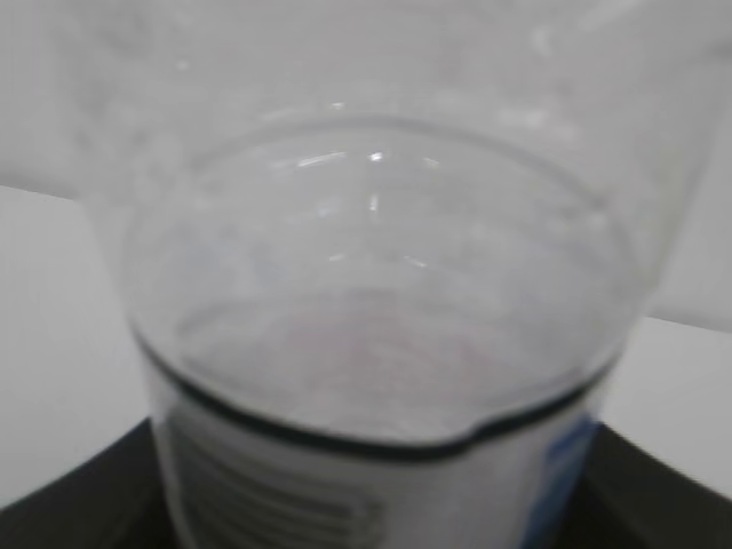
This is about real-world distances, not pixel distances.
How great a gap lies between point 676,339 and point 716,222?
0.271 ft

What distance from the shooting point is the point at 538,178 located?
0.39 m

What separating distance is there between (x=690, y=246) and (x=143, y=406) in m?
0.36

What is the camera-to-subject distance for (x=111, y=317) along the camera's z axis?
33.6 centimetres

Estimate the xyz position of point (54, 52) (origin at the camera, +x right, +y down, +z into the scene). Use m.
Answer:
(-0.215, -0.139, 0.388)

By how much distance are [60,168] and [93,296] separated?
147 mm

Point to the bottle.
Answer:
(379,230)

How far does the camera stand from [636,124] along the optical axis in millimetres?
361

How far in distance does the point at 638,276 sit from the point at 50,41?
0.44m

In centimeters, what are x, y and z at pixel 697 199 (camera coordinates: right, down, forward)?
(21.6, -3.6, 37.2)

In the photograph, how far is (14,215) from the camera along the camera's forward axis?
41.1 centimetres

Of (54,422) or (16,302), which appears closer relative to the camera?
(54,422)

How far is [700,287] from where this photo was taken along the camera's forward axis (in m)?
0.40

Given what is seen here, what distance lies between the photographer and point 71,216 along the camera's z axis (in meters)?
0.42

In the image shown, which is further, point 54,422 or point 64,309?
point 64,309

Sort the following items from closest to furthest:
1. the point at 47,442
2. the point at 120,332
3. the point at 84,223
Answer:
the point at 47,442, the point at 120,332, the point at 84,223

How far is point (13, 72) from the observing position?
15.87 inches

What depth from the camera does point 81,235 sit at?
0.40 metres
